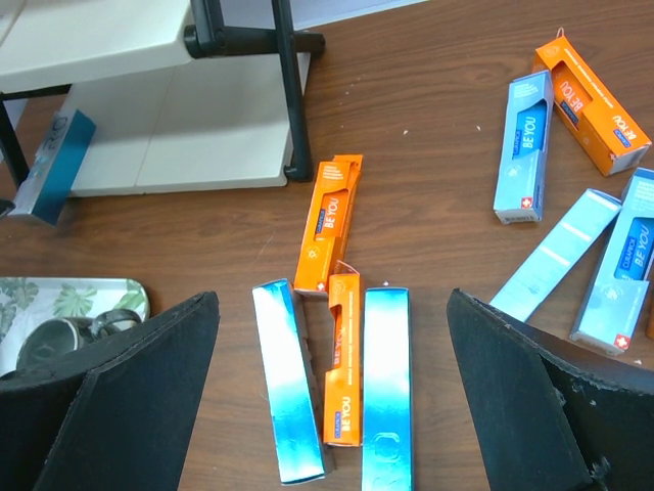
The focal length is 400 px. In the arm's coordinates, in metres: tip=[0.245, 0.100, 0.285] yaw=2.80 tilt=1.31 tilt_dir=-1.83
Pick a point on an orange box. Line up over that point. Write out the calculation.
Orange box: at (611, 138)
Going straight down, the gripper lands at: (413, 375)
Offset right in the picture ≈ 0.204 m
Offset up in the picture ≈ 0.209 m
Picture right, in the arm's axes = (cos(yaw), sin(yaw)) = (cos(2.80), sin(2.80)) = (-0.942, 0.335)
Picture up, in the arm's axes = (-sin(yaw), cos(yaw)) = (-0.335, -0.942)
Move = offset right * picture right + offset up * picture up = 0.204 * (-0.942, 0.335) + 0.209 * (-0.335, -0.942) = (-0.262, -0.129) m
Goal = tip + move = (0.245, 0.100) + (-0.262, -0.129) = (-0.017, -0.029) m
Distance to move = sqrt((-0.262)^2 + (-0.129)^2) = 0.292 m
Lined up already (within 0.02 m)? 0.292 >= 0.02, so no
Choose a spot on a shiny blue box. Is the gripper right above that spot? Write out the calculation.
Shiny blue box: at (386, 470)
Going straight down, the gripper lands at: (413, 375)
Offset right in the picture ≈ -0.027 m
Offset up in the picture ≈ -0.073 m
Picture right, in the arm's axes = (cos(yaw), sin(yaw)) = (cos(2.80), sin(2.80)) = (-0.942, 0.335)
Picture up, in the arm's axes = (-sin(yaw), cos(yaw)) = (-0.335, -0.942)
Move = offset right * picture right + offset up * picture up = -0.027 * (-0.942, 0.335) + (-0.073) * (-0.335, -0.942) = (0.050, 0.060) m
Goal = tip + move = (0.245, 0.100) + (0.050, 0.060) = (0.295, 0.160) m
Distance to move = sqrt(0.050^2 + 0.060^2) = 0.078 m
Lined up (within 0.02 m)? 0.078 >= 0.02, so no
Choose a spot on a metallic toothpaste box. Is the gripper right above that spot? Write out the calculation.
Metallic toothpaste box: at (594, 212)
Going straight down, the gripper lands at: (413, 375)
Offset right in the picture ≈ 0.172 m
Offset up in the picture ≈ 0.135 m
Picture right, in the arm's axes = (cos(yaw), sin(yaw)) = (cos(2.80), sin(2.80)) = (-0.942, 0.335)
Picture up, in the arm's axes = (-sin(yaw), cos(yaw)) = (-0.335, -0.942)
Move = offset right * picture right + offset up * picture up = 0.172 * (-0.942, 0.335) + 0.135 * (-0.335, -0.942) = (-0.207, -0.070) m
Goal = tip + move = (0.245, 0.100) + (-0.207, -0.070) = (0.038, 0.030) m
Distance to move = sqrt((-0.207)^2 + (-0.070)^2) = 0.219 m
Lined up (within 0.02 m)? 0.219 >= 0.02, so no
